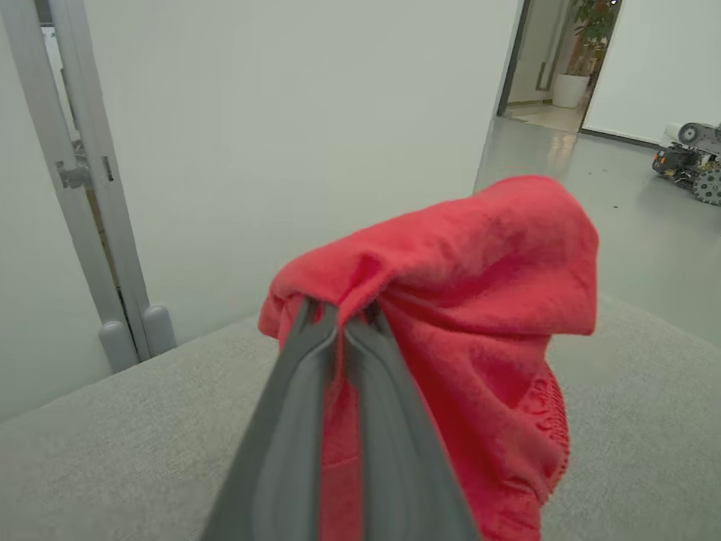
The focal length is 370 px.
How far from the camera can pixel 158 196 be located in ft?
1.544

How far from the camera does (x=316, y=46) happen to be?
52.5 centimetres

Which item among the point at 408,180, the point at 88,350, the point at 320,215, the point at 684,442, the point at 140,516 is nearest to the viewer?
the point at 140,516

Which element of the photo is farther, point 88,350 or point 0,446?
point 88,350

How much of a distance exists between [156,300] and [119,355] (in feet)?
0.384

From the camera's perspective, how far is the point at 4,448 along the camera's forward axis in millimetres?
259

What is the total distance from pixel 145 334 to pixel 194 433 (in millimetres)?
386

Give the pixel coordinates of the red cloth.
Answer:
[448, 300]

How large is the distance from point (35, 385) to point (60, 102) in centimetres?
41.6

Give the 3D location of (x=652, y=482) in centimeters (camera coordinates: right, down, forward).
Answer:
(23.9, 17.4, 31.4)

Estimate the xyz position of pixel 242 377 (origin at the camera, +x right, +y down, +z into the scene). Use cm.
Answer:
(-11.2, 10.2, 34.6)

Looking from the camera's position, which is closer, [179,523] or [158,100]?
[179,523]

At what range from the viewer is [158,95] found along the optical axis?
41.3cm

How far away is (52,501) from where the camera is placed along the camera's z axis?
0.230 meters

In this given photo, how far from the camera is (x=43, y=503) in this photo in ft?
0.748

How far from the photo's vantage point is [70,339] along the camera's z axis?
1.652 ft

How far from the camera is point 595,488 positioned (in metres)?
0.301

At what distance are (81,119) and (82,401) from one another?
304 millimetres
